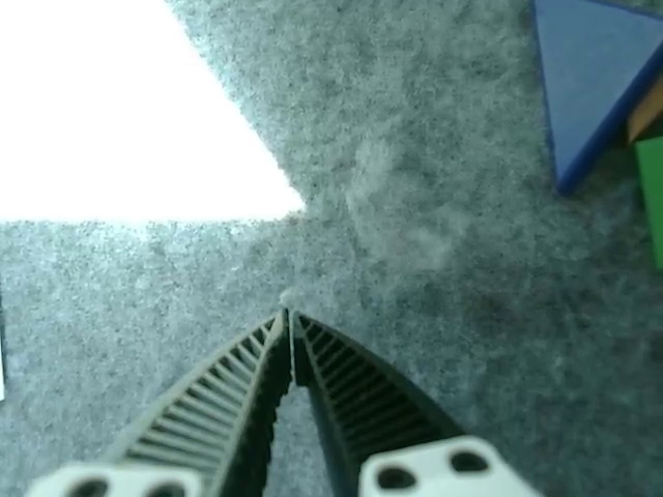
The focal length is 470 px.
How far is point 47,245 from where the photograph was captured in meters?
0.189

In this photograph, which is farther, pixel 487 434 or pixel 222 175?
pixel 222 175

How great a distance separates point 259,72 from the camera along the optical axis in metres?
0.171

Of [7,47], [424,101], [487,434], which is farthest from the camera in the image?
[7,47]

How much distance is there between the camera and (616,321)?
0.401 feet

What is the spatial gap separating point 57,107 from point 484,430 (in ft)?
0.676

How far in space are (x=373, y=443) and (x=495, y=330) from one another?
2.56 inches

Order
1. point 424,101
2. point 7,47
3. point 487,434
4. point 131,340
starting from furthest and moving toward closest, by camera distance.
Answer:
point 7,47
point 131,340
point 424,101
point 487,434

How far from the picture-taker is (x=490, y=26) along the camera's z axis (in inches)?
5.78

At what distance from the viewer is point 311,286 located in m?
0.151

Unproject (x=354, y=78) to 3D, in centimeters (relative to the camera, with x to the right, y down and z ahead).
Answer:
(0.8, -5.8, 15.9)

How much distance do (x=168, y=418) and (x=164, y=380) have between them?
0.262ft

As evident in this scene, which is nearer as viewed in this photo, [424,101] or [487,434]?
[487,434]

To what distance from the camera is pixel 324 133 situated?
15.9cm

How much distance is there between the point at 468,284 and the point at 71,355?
14.6 cm

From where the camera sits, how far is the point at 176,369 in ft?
0.531

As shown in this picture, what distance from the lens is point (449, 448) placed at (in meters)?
0.073

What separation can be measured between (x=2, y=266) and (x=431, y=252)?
0.575 ft

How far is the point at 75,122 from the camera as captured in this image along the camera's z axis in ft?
0.641

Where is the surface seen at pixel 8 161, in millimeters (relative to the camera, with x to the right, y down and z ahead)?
(-141, -39, 204)

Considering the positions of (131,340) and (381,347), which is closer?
(381,347)

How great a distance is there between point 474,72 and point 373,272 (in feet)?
0.228

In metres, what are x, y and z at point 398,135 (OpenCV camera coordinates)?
(0.021, -0.037, 0.150)
